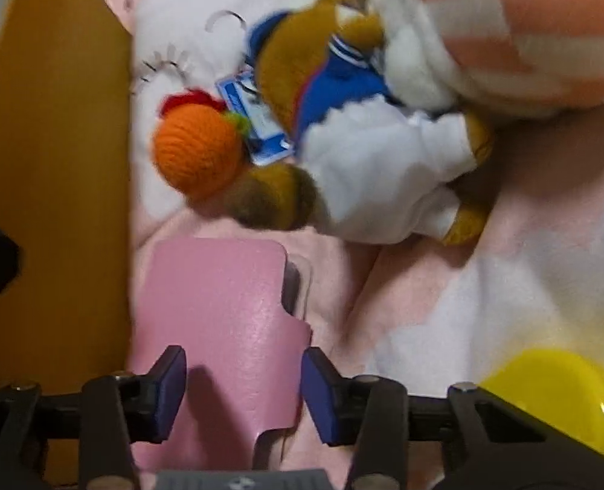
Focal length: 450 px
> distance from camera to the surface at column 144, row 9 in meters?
Maybe 0.276 meters.
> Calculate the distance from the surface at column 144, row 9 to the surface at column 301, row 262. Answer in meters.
Approximately 0.224 meters.
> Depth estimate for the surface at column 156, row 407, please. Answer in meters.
Around 0.096 meters.
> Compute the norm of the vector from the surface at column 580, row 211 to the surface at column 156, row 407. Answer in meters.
~0.117 meters
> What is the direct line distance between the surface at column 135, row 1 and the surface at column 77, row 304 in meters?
I get 0.236 meters.
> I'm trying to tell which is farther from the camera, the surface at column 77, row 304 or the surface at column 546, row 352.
The surface at column 77, row 304.
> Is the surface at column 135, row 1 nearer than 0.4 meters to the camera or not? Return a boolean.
true
